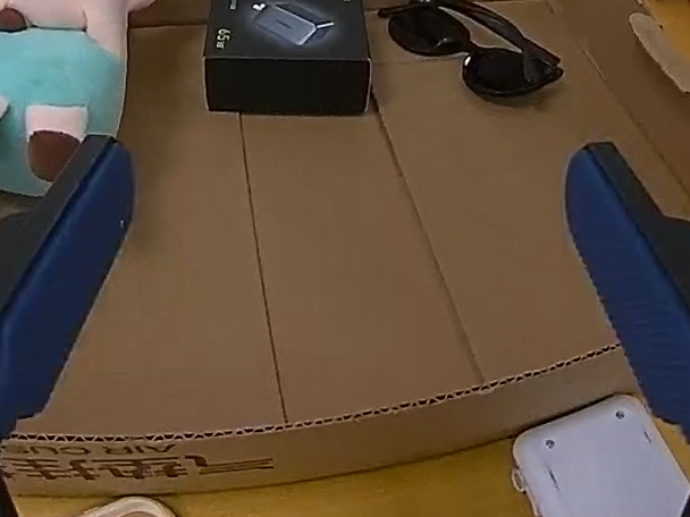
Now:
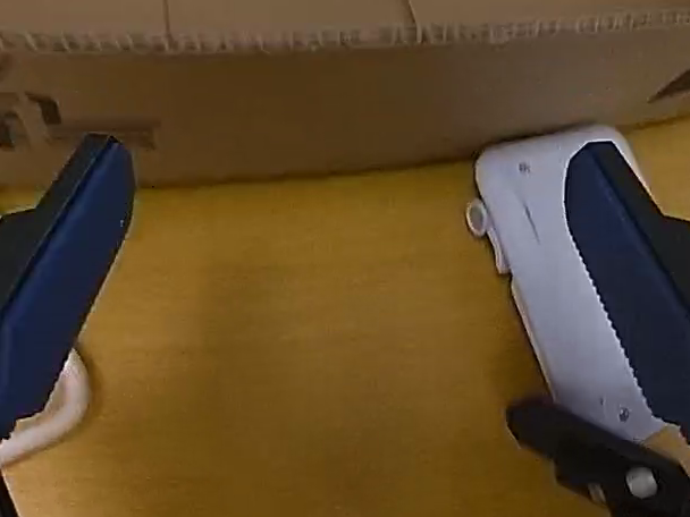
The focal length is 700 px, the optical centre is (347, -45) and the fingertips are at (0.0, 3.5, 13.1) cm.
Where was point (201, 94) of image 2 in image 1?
[304, 441]
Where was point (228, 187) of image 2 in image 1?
[328, 480]
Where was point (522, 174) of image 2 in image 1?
[549, 448]
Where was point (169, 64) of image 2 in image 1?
[283, 434]
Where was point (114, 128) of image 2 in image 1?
[243, 464]
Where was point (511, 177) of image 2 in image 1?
[540, 451]
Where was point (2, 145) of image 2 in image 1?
[169, 476]
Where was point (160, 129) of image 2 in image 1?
[276, 459]
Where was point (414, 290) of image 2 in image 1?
out of view
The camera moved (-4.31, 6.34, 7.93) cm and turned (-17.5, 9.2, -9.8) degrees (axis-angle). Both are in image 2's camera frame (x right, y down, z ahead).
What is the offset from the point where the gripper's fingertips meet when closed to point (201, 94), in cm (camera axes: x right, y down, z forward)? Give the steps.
Same point in image 1: (304, 441)
Lens distortion: too large to triangulate
Depth ≈ 14.9 cm
Right of the camera ≈ -3.2 cm
Down from the camera ≈ 3.1 cm
From the fingertips = (right, down, depth) - fingertips = (-3.2, 3.1, 14.9) - (0.0, 3.5, 13.1) = (-3.2, -0.4, 1.8) cm
Is that point where the fingertips would close? no
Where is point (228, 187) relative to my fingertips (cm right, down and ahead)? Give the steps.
Same point in image 1: (328, 480)
Lens distortion: too large to triangulate
Depth ≈ 20.2 cm
Right of the camera ≈ -3.6 cm
Down from the camera ≈ 7.0 cm
From the fingertips = (right, down, depth) - fingertips = (-3.6, 7.0, 20.2) - (0.0, 3.5, 13.1) = (-3.6, 3.5, 7.1) cm
Is that point where the fingertips would close? no
